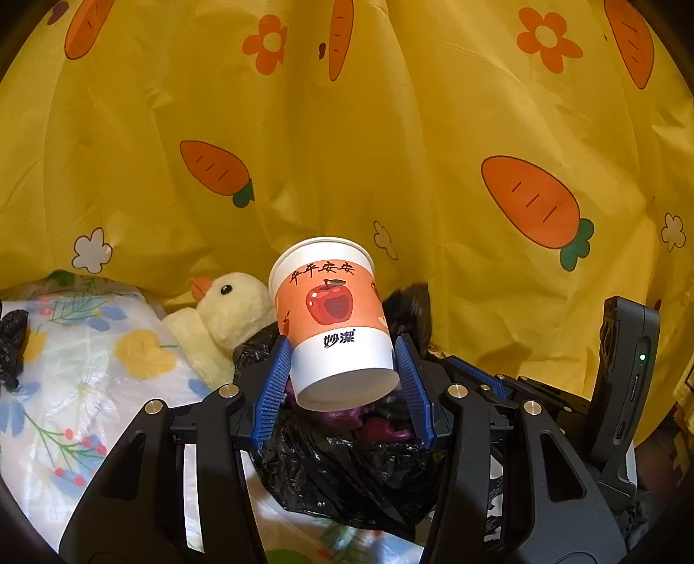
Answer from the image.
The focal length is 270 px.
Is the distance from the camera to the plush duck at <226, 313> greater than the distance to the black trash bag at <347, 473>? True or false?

True

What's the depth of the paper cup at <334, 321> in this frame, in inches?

About 4.6 inches

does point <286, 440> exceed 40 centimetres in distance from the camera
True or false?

False

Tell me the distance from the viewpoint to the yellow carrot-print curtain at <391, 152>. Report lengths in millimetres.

About 276 millimetres

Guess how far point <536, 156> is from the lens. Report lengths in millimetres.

About 194 millimetres

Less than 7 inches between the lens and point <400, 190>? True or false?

False

